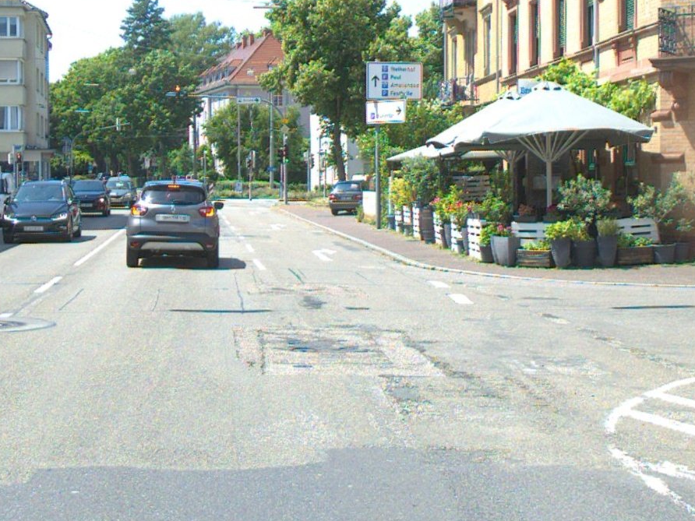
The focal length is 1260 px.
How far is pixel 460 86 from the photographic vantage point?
1761 inches

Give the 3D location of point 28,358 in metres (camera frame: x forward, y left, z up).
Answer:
(11.04, 2.83, -0.83)

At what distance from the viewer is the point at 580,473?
7148mm

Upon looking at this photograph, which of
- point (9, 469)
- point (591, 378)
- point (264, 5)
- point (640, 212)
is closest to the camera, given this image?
point (9, 469)

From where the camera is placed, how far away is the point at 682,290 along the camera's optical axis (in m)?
19.8

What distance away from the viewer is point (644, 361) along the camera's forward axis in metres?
11.9

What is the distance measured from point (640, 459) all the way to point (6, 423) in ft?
12.8

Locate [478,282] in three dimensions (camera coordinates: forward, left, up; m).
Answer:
(21.30, -2.17, -0.34)

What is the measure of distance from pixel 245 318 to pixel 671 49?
14.5 meters

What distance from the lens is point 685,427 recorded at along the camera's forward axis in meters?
8.54

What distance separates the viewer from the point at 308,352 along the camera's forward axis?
39.5 feet

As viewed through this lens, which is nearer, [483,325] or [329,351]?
[329,351]

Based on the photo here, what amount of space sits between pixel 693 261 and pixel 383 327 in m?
12.7

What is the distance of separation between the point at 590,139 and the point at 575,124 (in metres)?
3.74

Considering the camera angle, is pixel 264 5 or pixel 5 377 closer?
pixel 5 377

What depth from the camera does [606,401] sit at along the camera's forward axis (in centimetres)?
946

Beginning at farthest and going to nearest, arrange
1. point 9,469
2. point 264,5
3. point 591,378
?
point 264,5, point 591,378, point 9,469

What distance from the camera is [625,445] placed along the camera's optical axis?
7.85 metres

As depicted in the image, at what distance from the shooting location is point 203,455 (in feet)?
23.9

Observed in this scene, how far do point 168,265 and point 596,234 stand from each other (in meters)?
8.73

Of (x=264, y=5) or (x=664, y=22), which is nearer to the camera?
(x=664, y=22)

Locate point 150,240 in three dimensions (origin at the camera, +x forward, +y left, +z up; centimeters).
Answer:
(2265, 356, 34)

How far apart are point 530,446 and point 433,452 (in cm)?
63
